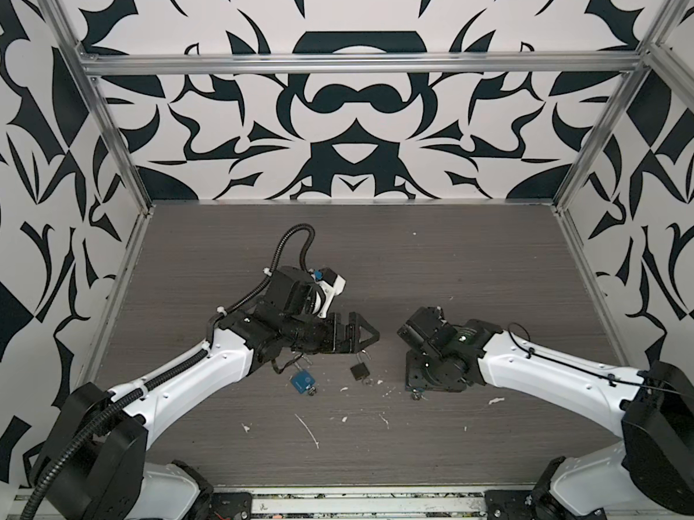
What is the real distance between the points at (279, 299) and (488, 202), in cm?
86.0
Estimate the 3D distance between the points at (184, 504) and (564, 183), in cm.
119.1
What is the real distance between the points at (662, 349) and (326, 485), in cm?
73.9
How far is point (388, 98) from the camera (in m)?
1.041
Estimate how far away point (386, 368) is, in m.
0.932
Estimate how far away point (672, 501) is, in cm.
45.2
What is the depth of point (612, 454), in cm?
54.5
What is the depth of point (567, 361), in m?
0.525
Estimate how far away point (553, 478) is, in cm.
65.0
